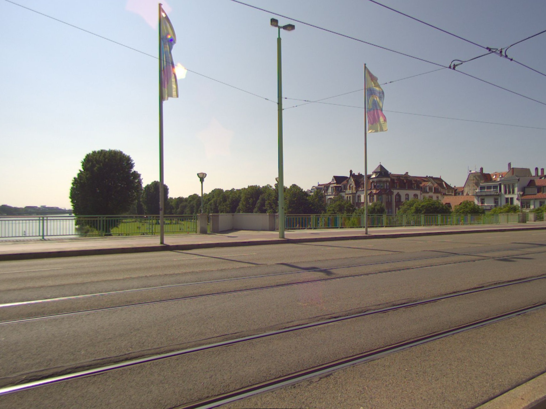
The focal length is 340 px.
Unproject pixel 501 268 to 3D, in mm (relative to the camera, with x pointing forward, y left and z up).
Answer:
(7724, -5282, -1430)

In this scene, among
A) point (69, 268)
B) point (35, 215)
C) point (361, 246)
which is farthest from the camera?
point (35, 215)

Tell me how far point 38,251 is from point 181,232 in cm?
767

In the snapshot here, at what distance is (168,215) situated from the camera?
19.0 m

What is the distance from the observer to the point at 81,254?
11825 millimetres

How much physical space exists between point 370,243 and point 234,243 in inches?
238

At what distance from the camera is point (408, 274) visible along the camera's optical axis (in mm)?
7131

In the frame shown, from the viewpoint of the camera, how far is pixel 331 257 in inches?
368

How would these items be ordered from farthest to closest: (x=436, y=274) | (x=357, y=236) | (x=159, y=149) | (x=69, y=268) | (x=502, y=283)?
1. (x=357, y=236)
2. (x=159, y=149)
3. (x=69, y=268)
4. (x=436, y=274)
5. (x=502, y=283)

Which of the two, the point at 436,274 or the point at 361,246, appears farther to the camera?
the point at 361,246

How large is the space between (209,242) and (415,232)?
1378 centimetres

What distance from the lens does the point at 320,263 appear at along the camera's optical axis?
8.37m

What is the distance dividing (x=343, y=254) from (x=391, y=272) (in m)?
2.87

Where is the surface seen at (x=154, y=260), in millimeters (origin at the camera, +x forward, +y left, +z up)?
(9918, 3509, -1587)

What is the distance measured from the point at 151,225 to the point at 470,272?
15700mm

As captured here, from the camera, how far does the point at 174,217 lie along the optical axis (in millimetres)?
19221

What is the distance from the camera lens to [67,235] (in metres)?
16.4

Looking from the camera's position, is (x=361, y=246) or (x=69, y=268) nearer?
(x=69, y=268)

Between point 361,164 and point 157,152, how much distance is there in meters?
11.9

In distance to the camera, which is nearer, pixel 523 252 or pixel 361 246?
pixel 523 252

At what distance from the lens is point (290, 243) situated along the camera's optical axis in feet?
49.2

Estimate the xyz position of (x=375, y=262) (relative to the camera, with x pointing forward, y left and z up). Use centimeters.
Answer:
(851, -259, -142)

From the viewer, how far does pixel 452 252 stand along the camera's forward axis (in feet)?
35.0
